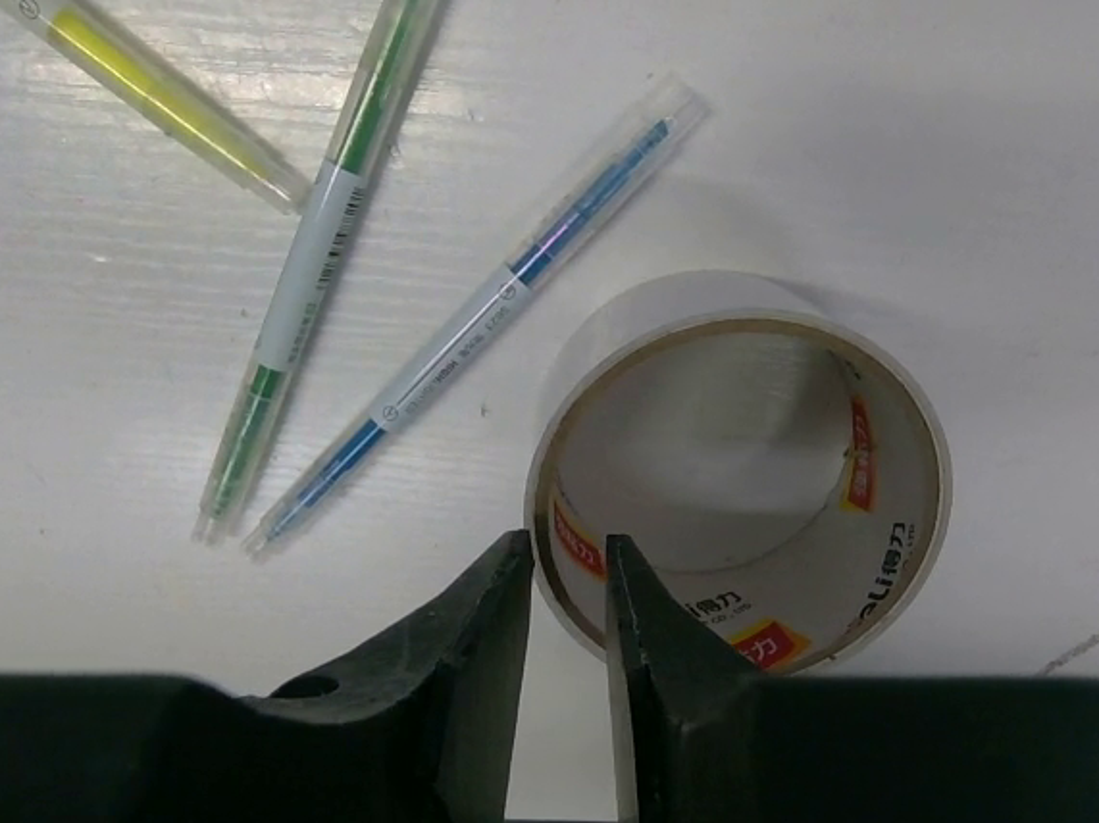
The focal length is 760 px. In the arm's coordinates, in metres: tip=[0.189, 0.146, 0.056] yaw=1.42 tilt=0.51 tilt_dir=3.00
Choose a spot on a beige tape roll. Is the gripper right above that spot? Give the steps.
Beige tape roll: pixel (732, 443)
Where the gripper would land: (565, 550)
Offset right in the picture ≈ 0.039 m
Offset up in the picture ≈ 0.007 m
Picture right, in the arm's axes = (cos(yaw), sin(yaw)) = (cos(1.42), sin(1.42)) = (0.150, 0.989)
Picture up, in the arm's axes = (-sin(yaw), cos(yaw)) = (-0.989, 0.150)
Move = offset right × picture right + offset up × picture up = 0.039 × (0.150, 0.989) + 0.007 × (-0.989, 0.150) = (-0.001, 0.040) m
New position = tip + move = (0.189, 0.146) + (-0.001, 0.040) = (0.188, 0.186) m
Length of the move = √((-0.001)² + 0.040²) = 0.040 m
Lined up (within 0.02 m)? 0.040 ≥ 0.02, so no
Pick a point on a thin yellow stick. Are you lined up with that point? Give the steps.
Thin yellow stick: pixel (154, 77)
Where the gripper would land: (565, 550)
Offset right in the picture ≈ -0.085 m
Offset up in the picture ≈ 0.089 m
Picture right, in the arm's axes = (cos(yaw), sin(yaw)) = (cos(1.42), sin(1.42)) = (0.150, 0.989)
Picture up, in the arm's axes = (-sin(yaw), cos(yaw)) = (-0.989, 0.150)
Move = offset right × picture right + offset up × picture up = -0.085 × (0.150, 0.989) + 0.089 × (-0.989, 0.150) = (-0.101, -0.071) m
New position = tip + move = (0.189, 0.146) + (-0.101, -0.071) = (0.088, 0.075) m
Length of the move = √((-0.101)² + (-0.071)²) = 0.123 m
Lined up (within 0.02 m)? 0.123 ≥ 0.02, so no
